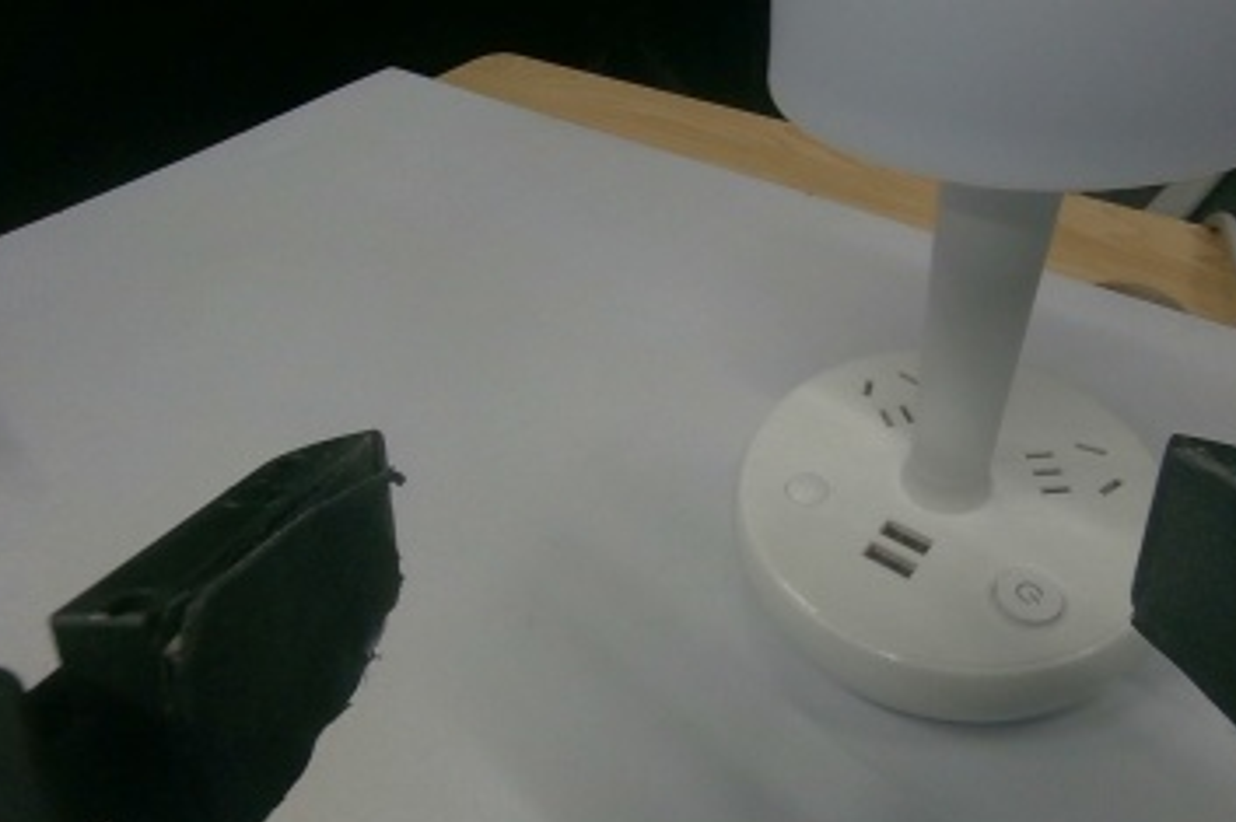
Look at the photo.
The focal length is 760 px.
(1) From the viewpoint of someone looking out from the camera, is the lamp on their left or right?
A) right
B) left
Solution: A
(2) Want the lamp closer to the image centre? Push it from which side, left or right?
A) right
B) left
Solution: A
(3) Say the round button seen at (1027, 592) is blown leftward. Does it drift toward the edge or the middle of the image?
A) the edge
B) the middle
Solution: B
